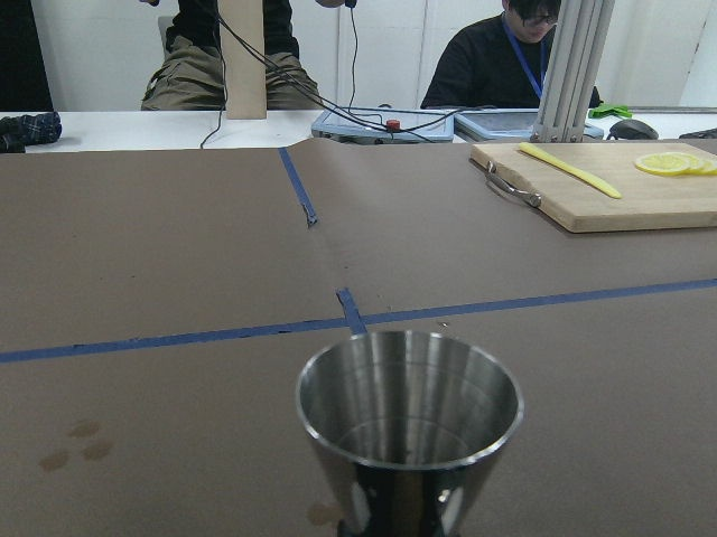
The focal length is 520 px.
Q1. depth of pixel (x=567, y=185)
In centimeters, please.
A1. 54.7 centimeters

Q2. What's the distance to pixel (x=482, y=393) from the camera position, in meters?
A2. 0.194 meters

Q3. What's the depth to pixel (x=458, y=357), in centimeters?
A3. 20.1 centimeters

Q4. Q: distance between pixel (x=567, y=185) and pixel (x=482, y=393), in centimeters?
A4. 41.5 centimeters

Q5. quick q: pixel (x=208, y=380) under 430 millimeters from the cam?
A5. Yes

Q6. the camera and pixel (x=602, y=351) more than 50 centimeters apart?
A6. No

